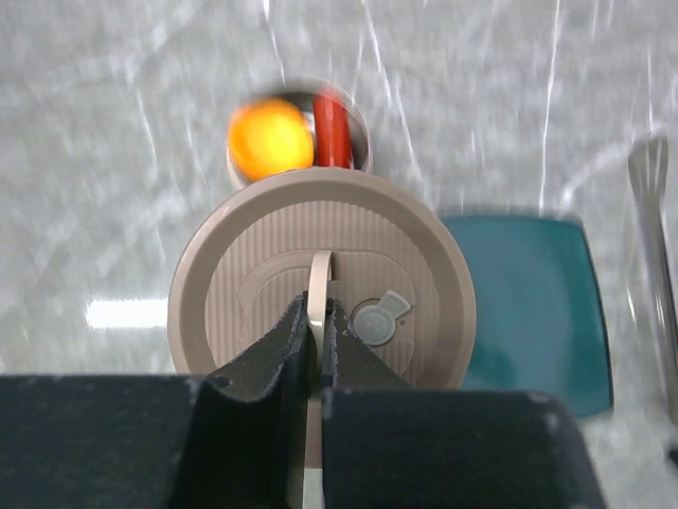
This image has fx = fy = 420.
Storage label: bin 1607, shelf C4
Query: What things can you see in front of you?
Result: I can see a round beige lid in my gripper, a bowl holding an orange round item and a red item, a square teal plate, and a fork on a grey marbled surface.
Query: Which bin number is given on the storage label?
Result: Bin 1607
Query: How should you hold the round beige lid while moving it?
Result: Firmly by its raised handle, kept level
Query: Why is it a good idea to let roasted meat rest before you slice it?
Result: Resting helps the meat keep more of its juices when it is cut.
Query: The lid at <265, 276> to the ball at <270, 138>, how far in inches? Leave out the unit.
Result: 7.3
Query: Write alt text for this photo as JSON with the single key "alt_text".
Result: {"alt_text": "A robot gripper holding a round beige lid above a grey marbled surface, near a bowl, a teal plate and a fork"}
